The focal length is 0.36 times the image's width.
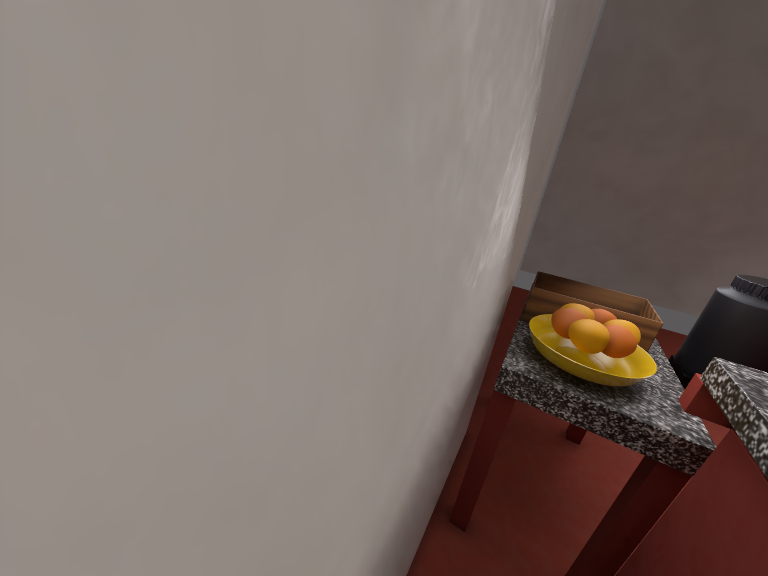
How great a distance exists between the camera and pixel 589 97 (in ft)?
10.647

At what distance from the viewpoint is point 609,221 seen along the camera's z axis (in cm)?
346.0

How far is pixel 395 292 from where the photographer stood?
0.181 m

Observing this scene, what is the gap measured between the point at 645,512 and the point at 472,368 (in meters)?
0.536

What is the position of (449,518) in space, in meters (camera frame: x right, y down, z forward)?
(0.236, 0.832, 1.090)

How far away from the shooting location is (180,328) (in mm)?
73

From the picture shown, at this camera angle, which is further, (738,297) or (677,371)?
(677,371)

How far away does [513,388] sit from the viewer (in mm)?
789

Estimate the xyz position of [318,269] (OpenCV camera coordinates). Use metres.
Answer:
(-0.024, -0.007, 0.111)

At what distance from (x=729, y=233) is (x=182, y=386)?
15.075ft

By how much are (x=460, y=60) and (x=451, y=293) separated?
0.196 m

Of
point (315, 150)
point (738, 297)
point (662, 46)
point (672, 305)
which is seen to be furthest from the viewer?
point (672, 305)

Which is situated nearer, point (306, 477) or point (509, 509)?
point (306, 477)

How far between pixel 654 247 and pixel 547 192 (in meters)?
1.271

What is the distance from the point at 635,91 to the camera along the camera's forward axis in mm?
3057

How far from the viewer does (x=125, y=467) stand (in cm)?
7.1

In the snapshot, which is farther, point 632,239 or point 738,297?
point 632,239

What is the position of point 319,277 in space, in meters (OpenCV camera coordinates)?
(-0.024, -0.004, 0.113)

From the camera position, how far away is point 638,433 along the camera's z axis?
2.200ft

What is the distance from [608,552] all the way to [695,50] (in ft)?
13.718

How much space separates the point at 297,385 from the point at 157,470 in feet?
0.165

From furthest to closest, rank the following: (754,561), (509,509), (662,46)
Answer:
(662,46)
(509,509)
(754,561)

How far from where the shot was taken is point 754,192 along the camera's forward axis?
285.0 centimetres
